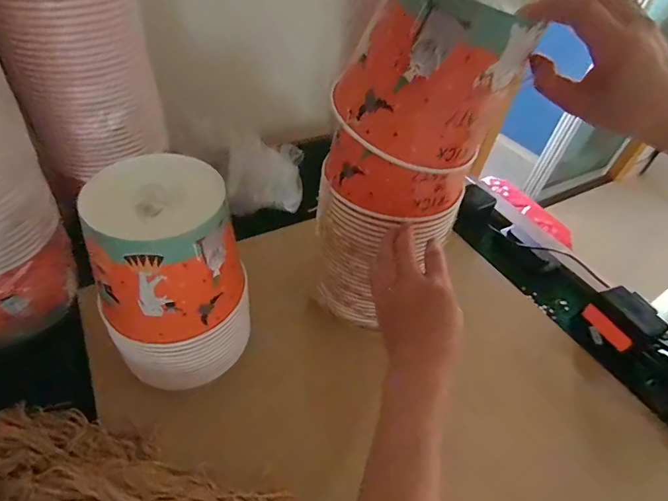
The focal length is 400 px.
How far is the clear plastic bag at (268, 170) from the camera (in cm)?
67.0
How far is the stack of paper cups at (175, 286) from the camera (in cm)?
43.5
